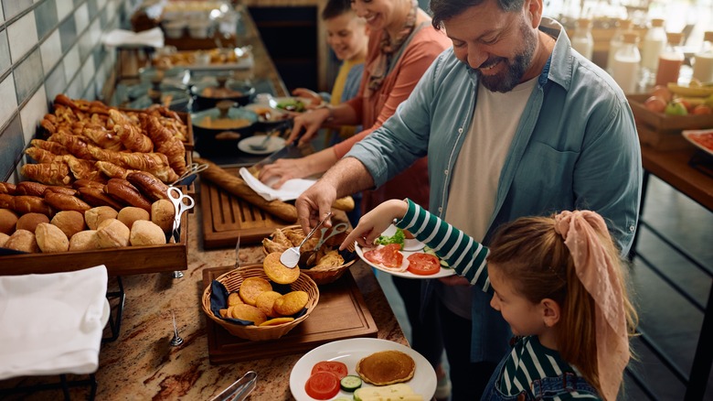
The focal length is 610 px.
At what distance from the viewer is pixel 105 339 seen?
1.42 meters

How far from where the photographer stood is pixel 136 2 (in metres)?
5.43

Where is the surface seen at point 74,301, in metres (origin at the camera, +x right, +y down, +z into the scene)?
(-0.55, 0.20, 1.18)

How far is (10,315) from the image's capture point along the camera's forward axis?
1.14 metres

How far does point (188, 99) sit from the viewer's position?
3088mm

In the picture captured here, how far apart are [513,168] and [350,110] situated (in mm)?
1283

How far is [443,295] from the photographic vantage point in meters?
1.96

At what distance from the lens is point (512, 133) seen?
1639 mm

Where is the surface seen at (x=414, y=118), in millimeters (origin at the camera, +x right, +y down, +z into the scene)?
(184, -259, 1938)

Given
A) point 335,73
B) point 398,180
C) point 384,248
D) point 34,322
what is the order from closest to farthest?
point 34,322 < point 384,248 < point 398,180 < point 335,73

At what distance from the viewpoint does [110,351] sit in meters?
1.38

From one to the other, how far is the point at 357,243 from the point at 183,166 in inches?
24.4

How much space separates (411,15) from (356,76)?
74cm

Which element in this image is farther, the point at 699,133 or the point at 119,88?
the point at 119,88

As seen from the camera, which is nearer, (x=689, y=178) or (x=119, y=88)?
(x=689, y=178)

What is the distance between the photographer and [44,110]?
2061 millimetres

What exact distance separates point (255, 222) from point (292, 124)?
3.39 ft

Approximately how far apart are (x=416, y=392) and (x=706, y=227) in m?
4.30

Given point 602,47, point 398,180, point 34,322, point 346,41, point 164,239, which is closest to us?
point 34,322

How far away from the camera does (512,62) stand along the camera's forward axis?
5.01ft

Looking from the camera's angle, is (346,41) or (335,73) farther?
(335,73)

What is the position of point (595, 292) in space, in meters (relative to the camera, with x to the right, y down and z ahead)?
(0.44, 0.17, 1.13)

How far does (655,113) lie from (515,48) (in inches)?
64.8
